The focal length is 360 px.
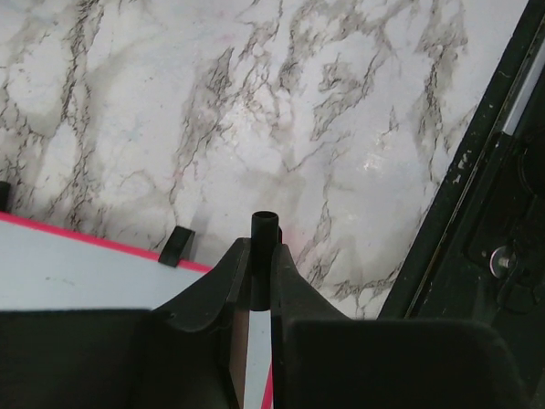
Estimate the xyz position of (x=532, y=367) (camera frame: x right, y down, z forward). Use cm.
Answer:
(22.3, 14.0, 30.0)

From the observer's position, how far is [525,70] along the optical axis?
0.305 metres

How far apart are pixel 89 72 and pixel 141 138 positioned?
67 millimetres

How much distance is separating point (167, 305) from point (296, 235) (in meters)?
0.215

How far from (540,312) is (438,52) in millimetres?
239

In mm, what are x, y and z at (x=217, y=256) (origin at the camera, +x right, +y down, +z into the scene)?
(-45, 43, 291)

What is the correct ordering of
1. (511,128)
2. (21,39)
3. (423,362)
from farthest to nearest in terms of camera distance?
(511,128) > (21,39) > (423,362)

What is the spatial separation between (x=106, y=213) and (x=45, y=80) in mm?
116

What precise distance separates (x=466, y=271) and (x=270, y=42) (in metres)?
0.253

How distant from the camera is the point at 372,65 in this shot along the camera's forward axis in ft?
0.977

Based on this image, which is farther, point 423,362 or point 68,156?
point 68,156

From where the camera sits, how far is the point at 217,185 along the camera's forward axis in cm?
29.1

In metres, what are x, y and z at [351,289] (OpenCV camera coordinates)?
(0.065, 0.071, 0.297)

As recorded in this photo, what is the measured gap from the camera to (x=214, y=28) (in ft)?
0.957

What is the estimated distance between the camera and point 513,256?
11.61 inches

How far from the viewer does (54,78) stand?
28.5 centimetres

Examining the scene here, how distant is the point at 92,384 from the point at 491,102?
1.165 feet

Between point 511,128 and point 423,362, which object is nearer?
point 423,362

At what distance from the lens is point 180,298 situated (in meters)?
0.088

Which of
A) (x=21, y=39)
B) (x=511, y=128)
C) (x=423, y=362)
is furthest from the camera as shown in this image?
(x=511, y=128)

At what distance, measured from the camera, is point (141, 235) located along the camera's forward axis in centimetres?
28.8

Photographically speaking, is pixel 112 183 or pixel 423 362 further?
pixel 112 183

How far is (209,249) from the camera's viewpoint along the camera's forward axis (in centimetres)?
29.1
